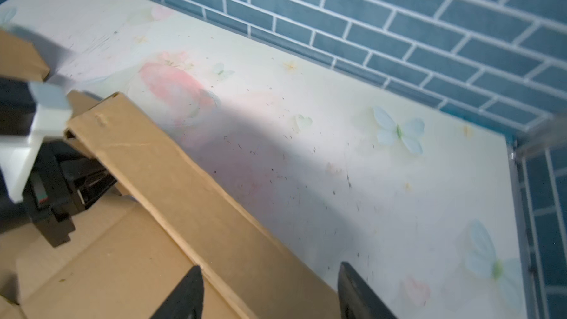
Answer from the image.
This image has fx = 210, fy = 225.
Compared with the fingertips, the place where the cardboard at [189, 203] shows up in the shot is higher.
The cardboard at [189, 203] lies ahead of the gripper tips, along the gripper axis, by 63 mm.
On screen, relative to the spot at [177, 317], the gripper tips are higher.
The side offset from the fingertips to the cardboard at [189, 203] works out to 55 mm left.
